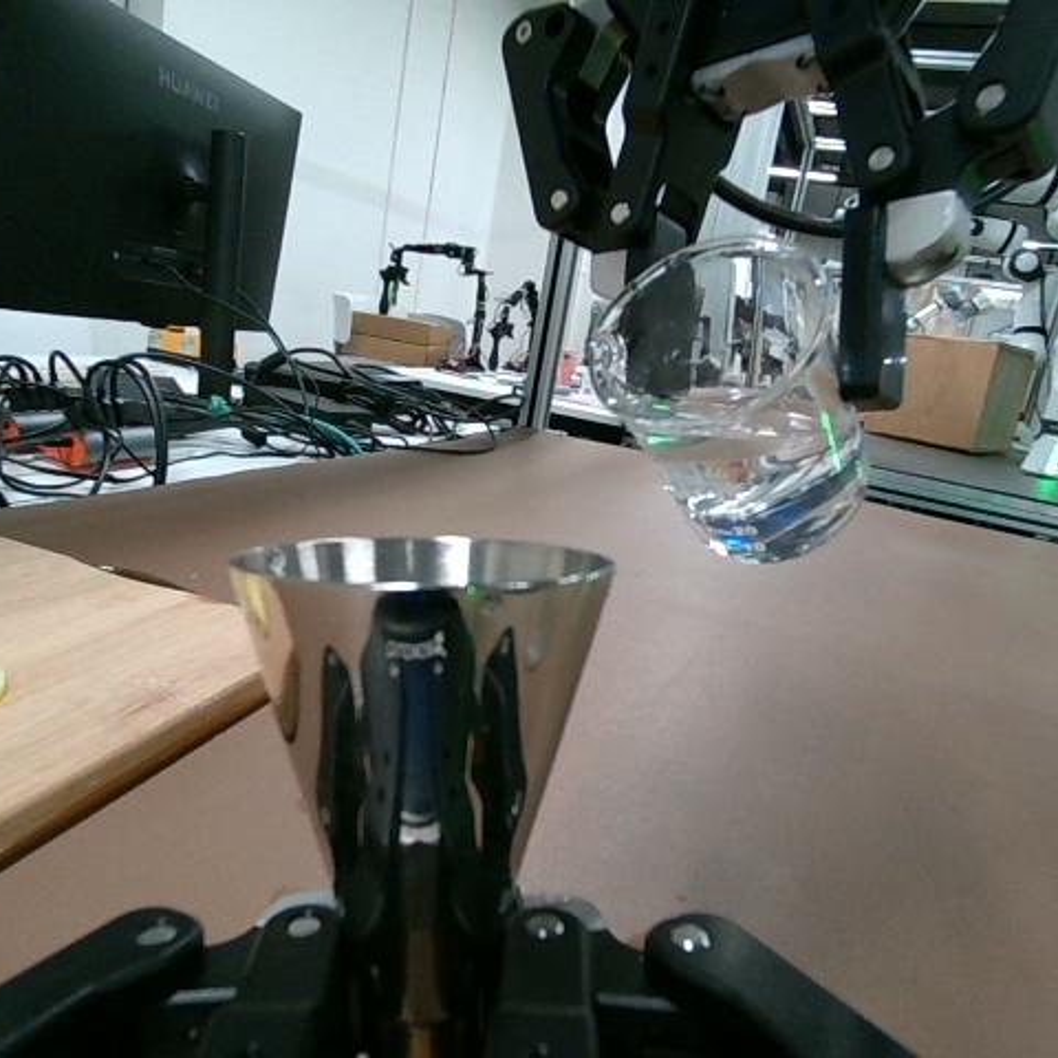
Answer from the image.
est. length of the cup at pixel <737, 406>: 0.099 metres
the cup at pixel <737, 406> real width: 0.059 metres
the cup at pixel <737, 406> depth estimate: 0.237 metres
